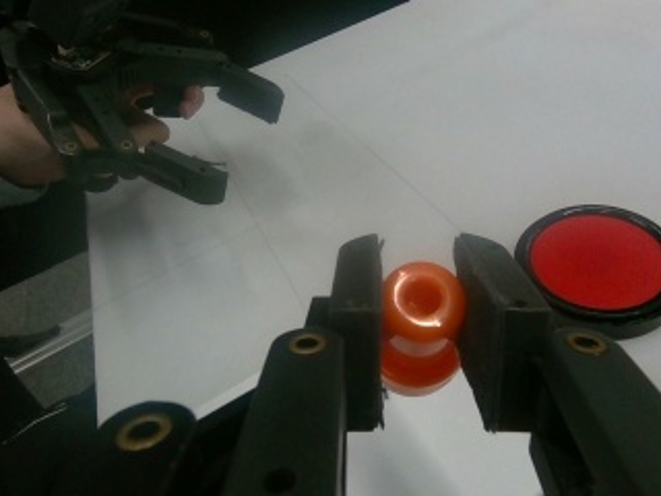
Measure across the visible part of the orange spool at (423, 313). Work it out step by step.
Real span ≈ 2.8 cm
Endpoints: (423, 263), (423, 393)
Span in pixels = 393 − 263 = 130 px
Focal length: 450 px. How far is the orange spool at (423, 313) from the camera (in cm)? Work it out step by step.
Depth = focal length × real span / span in pixels = 450 × 2.8 / 130 = 9.7 cm
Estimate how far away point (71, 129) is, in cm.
20.3
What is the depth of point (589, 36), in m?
0.360
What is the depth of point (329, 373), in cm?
6.4
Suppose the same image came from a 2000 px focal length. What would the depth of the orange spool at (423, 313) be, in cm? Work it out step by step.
Depth = focal length × real span / span in pixels = 2000 × 2.8 / 130 = 43.1 cm
